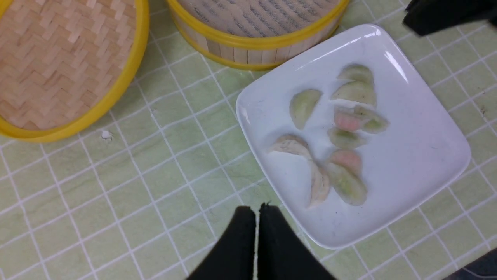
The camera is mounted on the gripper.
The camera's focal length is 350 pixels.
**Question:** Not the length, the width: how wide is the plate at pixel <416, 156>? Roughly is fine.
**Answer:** 24 cm

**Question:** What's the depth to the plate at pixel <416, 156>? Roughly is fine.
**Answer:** 45 cm

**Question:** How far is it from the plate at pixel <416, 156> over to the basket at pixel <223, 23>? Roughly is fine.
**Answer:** 30 cm

